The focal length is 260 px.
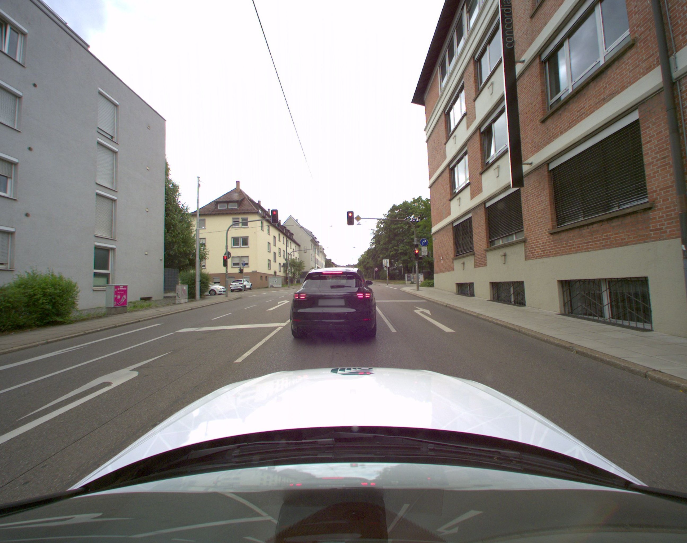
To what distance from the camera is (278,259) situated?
48861 mm

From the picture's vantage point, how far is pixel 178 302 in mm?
15302

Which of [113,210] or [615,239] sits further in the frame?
[113,210]

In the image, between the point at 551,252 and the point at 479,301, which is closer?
the point at 551,252

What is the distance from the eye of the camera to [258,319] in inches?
356

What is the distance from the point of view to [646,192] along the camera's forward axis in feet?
18.2

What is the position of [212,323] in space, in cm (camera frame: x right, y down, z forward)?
(-466, 180, 884)

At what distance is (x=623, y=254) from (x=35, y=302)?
16.9 meters

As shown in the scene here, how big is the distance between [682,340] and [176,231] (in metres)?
24.4

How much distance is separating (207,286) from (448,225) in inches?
682

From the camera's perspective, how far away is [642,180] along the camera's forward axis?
18.3ft

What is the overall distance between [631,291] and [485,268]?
20.5 feet

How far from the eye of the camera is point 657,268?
540 cm

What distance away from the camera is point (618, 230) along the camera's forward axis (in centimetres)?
617

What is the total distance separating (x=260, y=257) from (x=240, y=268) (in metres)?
3.27

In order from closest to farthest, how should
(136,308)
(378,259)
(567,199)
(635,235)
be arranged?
(635,235) → (567,199) → (136,308) → (378,259)

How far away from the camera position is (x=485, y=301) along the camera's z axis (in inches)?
449

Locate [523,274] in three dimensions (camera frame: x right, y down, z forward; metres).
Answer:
(6.51, 0.16, 9.55)

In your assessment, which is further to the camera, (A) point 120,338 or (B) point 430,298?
(B) point 430,298

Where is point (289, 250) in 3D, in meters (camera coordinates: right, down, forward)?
(-13.18, -4.30, 57.17)

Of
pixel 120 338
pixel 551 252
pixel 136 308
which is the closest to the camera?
pixel 120 338

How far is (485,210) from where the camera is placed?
12200mm

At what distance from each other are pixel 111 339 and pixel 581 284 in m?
13.4
